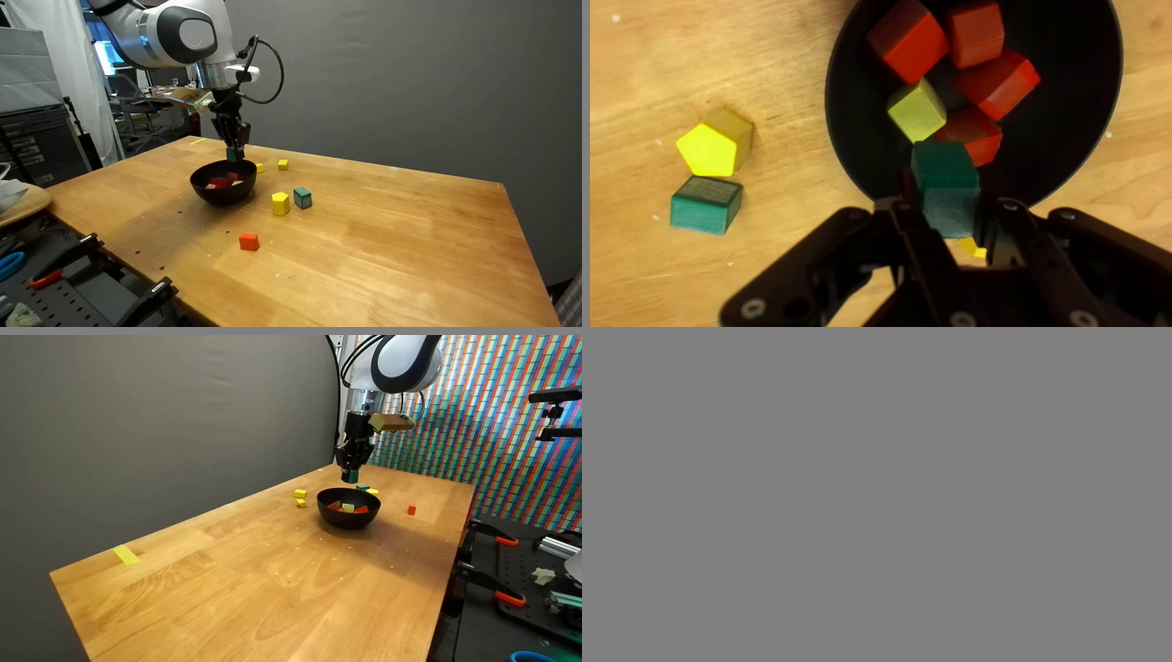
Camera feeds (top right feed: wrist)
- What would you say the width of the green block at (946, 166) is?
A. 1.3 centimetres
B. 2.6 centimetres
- B
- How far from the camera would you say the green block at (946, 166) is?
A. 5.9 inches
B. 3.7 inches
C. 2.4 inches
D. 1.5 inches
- A
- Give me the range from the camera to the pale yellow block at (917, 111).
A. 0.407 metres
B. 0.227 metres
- B
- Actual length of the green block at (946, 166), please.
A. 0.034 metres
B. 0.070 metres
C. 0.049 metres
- C
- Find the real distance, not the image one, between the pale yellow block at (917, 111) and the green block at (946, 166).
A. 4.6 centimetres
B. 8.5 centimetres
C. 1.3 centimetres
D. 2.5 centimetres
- B
